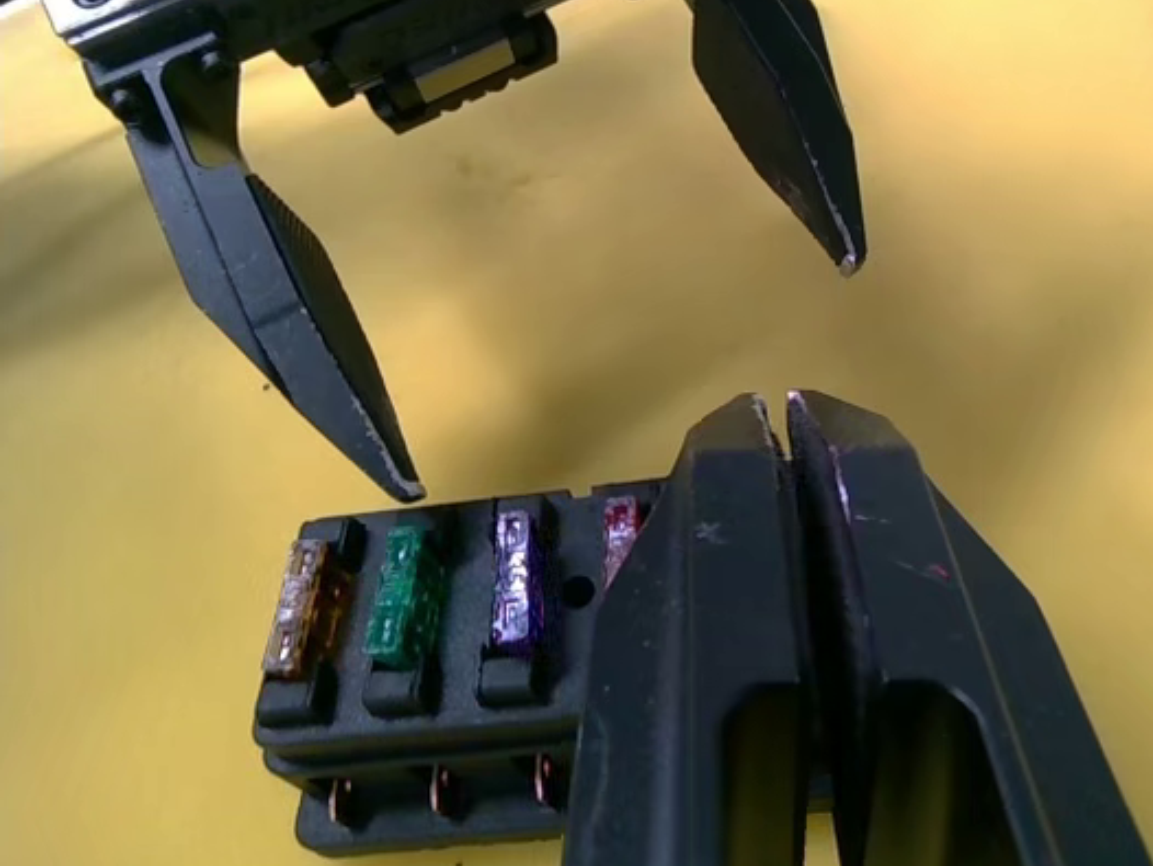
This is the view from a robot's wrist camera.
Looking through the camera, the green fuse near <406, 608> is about 4.7 inches away.
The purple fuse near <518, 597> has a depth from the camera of 4.6 inches.
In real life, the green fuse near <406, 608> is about 0.7 inches long.
